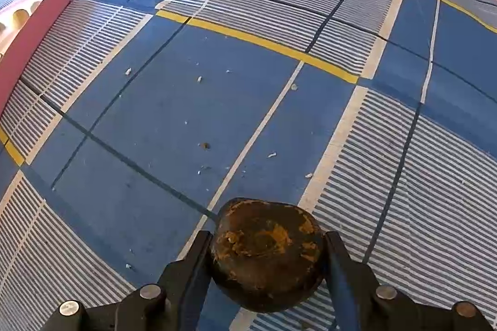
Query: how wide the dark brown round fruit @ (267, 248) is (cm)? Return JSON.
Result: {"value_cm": 4.5}
